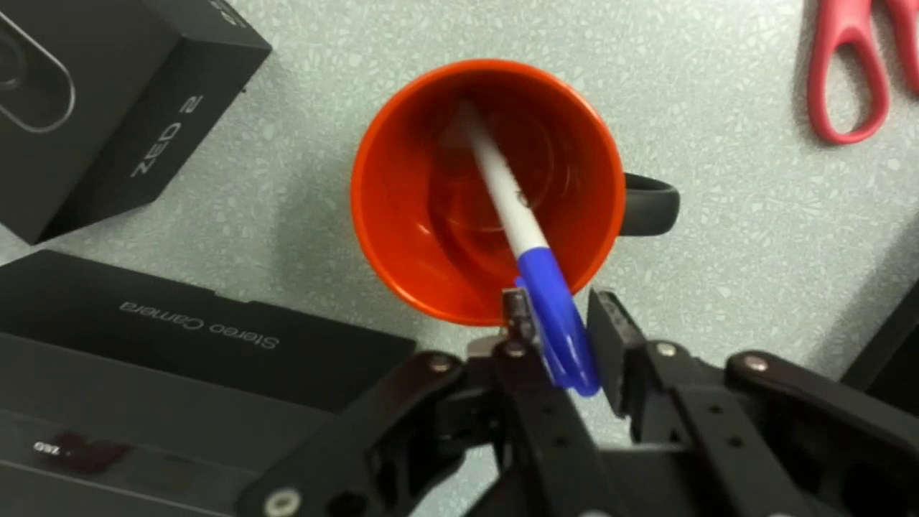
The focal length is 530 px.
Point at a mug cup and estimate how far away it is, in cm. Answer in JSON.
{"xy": [402, 209], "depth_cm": 20.9}
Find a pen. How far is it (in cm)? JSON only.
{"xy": [512, 209], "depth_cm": 18.6}
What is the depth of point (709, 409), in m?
0.10
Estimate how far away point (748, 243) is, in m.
0.26
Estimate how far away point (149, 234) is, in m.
0.28
